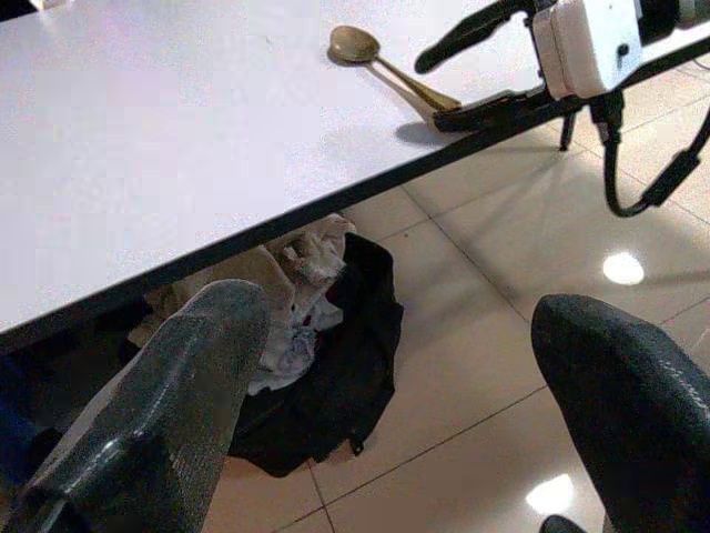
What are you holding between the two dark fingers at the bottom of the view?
Nothing
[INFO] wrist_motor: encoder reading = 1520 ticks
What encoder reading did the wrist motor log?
1520 ticks
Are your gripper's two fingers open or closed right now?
They are open, with a wide gap between them.
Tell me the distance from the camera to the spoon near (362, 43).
It's roughly 41.0 cm from the lens.
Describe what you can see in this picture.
A gold-coloured spoon lies on a white table next to another robotic gripper, while a black bag with crumpled fabric sits on the tiled floor below, between two dark gripper fingers.
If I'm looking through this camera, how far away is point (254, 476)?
Approximately 87.7 cm.
